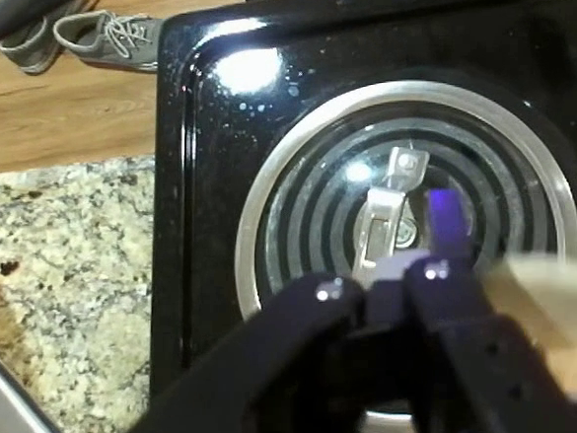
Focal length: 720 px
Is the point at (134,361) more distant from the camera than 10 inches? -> Yes.
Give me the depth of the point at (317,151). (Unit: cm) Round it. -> 39 centimeters.
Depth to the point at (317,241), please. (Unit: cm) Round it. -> 38 centimeters.
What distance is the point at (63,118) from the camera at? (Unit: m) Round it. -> 1.57 meters.
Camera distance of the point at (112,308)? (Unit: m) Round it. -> 0.49 meters.
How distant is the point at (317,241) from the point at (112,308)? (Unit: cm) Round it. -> 17 centimeters.
